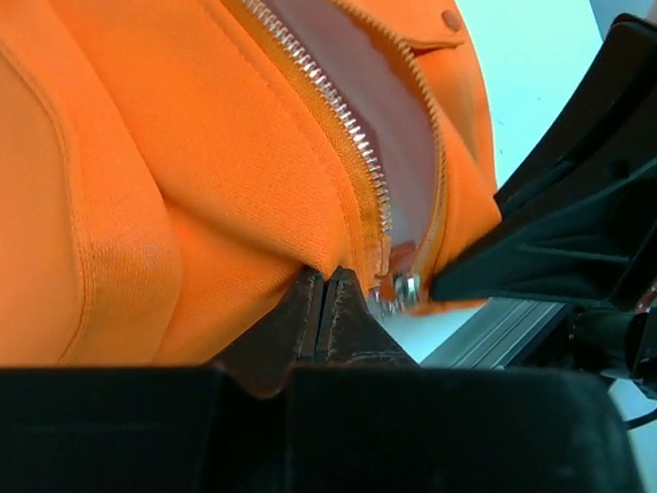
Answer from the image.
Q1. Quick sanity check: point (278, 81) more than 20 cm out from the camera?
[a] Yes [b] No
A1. b

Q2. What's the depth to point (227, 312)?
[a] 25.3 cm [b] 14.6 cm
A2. b

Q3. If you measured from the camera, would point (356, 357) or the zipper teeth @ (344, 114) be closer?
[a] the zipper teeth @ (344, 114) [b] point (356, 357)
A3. b

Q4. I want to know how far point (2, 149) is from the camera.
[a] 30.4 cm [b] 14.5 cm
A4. b

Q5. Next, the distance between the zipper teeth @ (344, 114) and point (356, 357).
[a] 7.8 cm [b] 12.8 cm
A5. a

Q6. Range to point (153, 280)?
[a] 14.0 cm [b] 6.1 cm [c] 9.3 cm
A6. a

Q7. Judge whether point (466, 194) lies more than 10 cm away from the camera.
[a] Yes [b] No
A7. a

